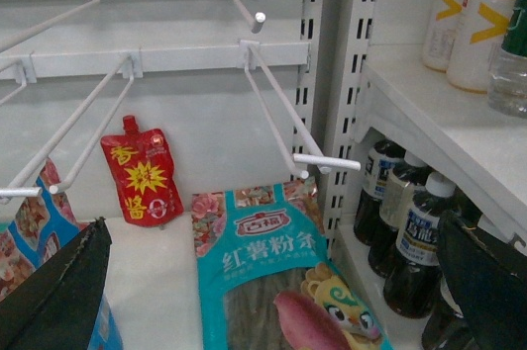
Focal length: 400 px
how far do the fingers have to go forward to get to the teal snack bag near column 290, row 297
22.2 cm
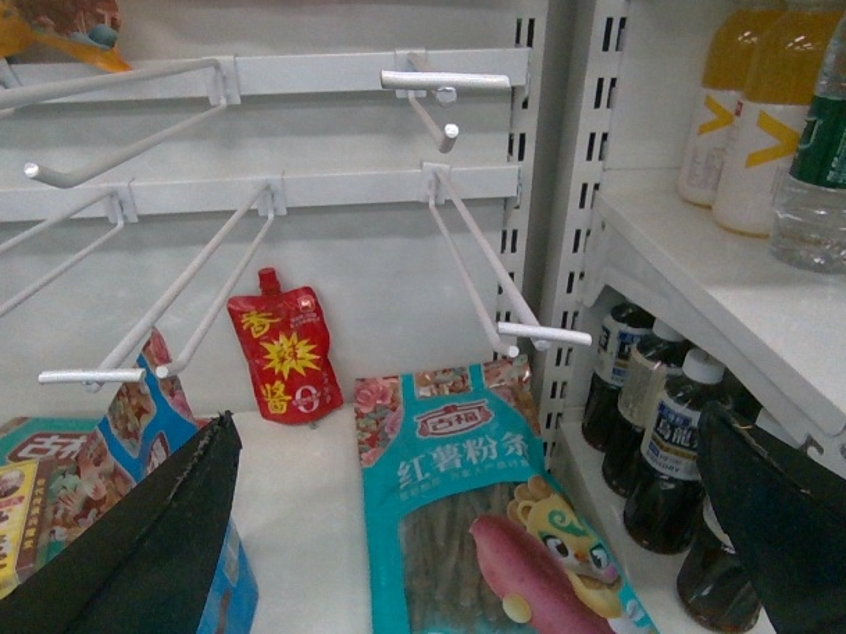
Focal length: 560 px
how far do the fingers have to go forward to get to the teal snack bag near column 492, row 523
22.2 cm
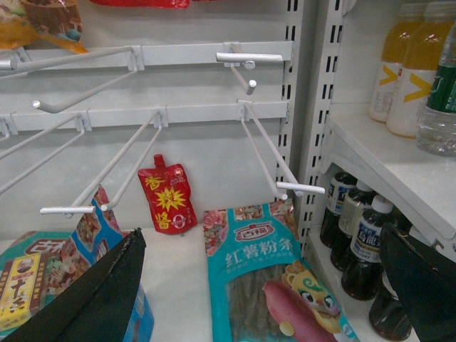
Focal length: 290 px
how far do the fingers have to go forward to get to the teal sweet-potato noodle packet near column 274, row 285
22.2 cm
